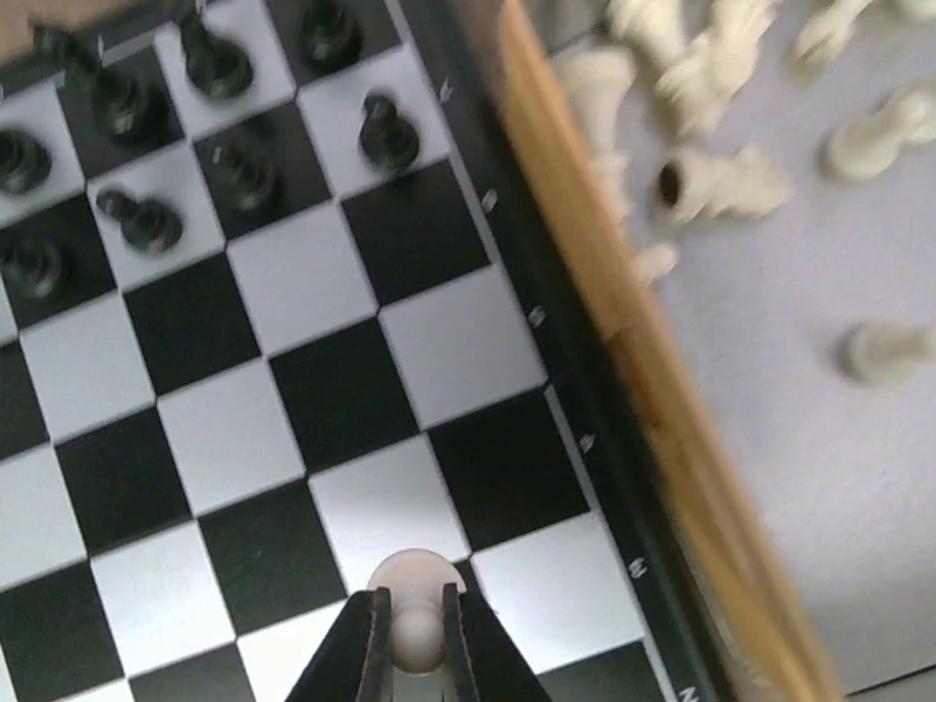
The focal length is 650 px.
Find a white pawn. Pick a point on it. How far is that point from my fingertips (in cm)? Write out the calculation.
Where the fingertips would meet: at (415, 629), depth: about 9.5 cm
White pawn: at (864, 147), depth: about 15.8 cm
Ahead = object depth - fingertip depth = 15.8 - 9.5 = 6.3 cm
Right of the fingertips: about 11.2 cm
Down from the fingertips: about -9.6 cm
Straight-line distance = sqrt(ahead^2 + right^2 + down^2) = sqrt(6.3^2 + 11.2^2 + (-9.6)^2) = 16.0 cm
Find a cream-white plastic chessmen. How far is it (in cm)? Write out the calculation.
Position in the image: (882, 354)
Edges: (888, 322), (888, 384)
Span in the image = 384 - 322 = 62 px
Real span: about 1.5 cm
Distance = focal length * real span / span in the image = 650 * 1.5 / 62 = 15.7 cm
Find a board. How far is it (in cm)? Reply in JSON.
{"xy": [141, 494], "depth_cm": 16.8}
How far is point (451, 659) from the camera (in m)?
0.08
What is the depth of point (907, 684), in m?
0.16
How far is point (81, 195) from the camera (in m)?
0.17
